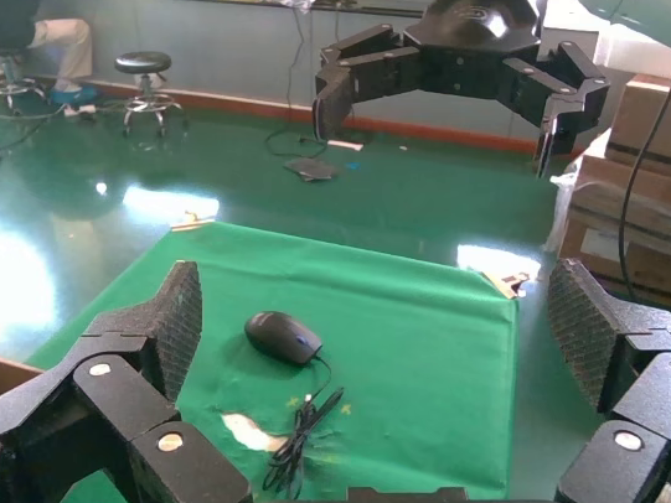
<question>What is the distance between the camera and the spot at pixel [283, 369]?</question>
<answer>70 centimeters.</answer>
<question>depth from camera for the spot at pixel [256, 125]</question>
<answer>365 centimeters.</answer>
<question>How far away does the spot at pixel [26, 120] sit from the point where this was shot?</question>
<answer>370 centimeters.</answer>
